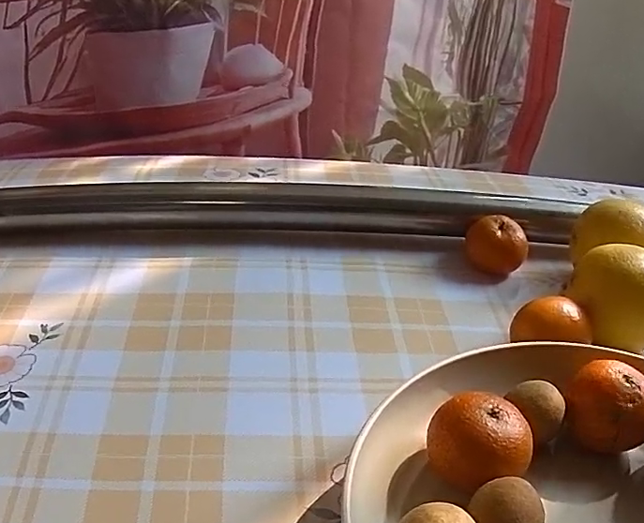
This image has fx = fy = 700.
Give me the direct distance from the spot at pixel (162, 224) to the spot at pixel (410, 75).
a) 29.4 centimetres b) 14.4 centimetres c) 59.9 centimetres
c)
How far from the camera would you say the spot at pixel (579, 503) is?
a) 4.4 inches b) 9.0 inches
b)
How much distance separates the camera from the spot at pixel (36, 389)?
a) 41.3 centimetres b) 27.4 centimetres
b)
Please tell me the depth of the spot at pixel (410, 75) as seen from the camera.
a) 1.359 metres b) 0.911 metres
b)
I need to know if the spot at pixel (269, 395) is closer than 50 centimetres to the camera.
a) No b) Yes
b)
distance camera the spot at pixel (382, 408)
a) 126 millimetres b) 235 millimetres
b)
